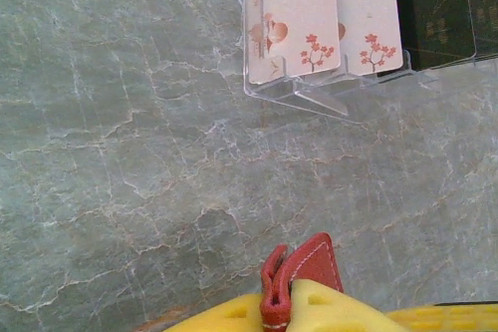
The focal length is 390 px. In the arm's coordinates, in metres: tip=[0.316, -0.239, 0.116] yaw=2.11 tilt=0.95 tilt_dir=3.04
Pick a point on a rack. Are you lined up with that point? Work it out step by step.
Rack: pixel (307, 94)
Where the gripper would land if lowered straight down: (128, 286)
Gap right in the image ≈ 0.090 m
Gap up in the image ≈ 0.108 m
Image right, in the arm's axes = (cos(yaw), sin(yaw)) = (cos(2.11), sin(2.11)) = (-0.513, 0.858)
Image up, in the arm's axes = (-sin(yaw), cos(yaw)) = (-0.858, -0.513)
Move = gap right · image right + gap up · image up = 0.090 · (-0.513, 0.858) + 0.108 · (-0.858, -0.513) = (-0.139, 0.022) m
Goal = tip + move = (0.316, -0.239) + (-0.139, 0.022) = (0.177, -0.217) m
Distance to move = √((-0.139)² + 0.022²) = 0.141 m
Lined up (within 0.02 m)? 0.141 ≥ 0.02, so no
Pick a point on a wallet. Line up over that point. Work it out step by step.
Wallet: pixel (302, 263)
Where the gripper would land if lowered straight down: (128, 286)
Gap right in the image ≈ 0.015 m
Gap up in the image ≈ 0.010 m
Image right, in the arm's axes = (cos(yaw), sin(yaw)) = (cos(2.11), sin(2.11)) = (-0.513, 0.858)
Image up, in the arm's axes = (-sin(yaw), cos(yaw)) = (-0.858, -0.513)
Move = gap right · image right + gap up · image up = 0.015 · (-0.513, 0.858) + 0.010 · (-0.858, -0.513) = (-0.016, 0.008) m
Goal = tip + move = (0.316, -0.239) + (-0.016, 0.008) = (0.300, -0.231) m
Distance to move = √((-0.016)² + 0.008²) = 0.018 m
Lined up before moving (within 0.02 m)? 0.018 < 0.02, so yes
